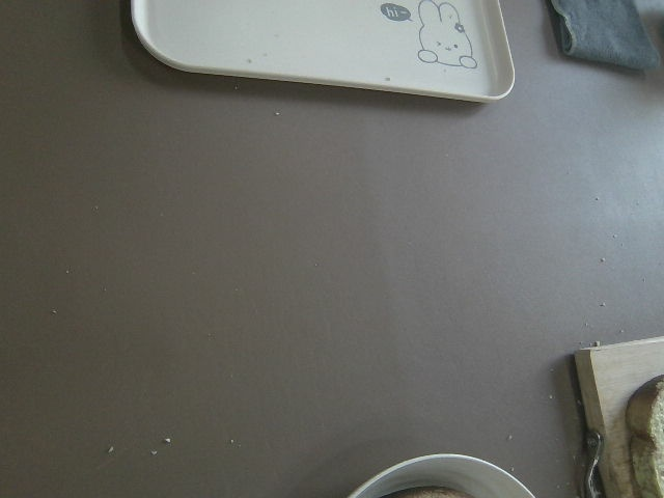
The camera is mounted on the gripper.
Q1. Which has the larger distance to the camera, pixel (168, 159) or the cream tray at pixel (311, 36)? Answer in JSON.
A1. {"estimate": "cream tray at pixel (311, 36)"}

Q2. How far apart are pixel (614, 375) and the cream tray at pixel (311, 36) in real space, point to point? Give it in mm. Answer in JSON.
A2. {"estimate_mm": 348}

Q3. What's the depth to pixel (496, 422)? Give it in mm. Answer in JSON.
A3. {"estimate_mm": 344}

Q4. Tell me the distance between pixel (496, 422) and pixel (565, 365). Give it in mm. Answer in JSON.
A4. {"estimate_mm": 83}

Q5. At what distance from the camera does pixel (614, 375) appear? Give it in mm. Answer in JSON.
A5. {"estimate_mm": 374}

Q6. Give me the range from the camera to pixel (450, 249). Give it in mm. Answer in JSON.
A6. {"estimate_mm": 365}

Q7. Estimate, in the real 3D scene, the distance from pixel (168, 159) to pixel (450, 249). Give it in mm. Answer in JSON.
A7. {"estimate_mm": 210}

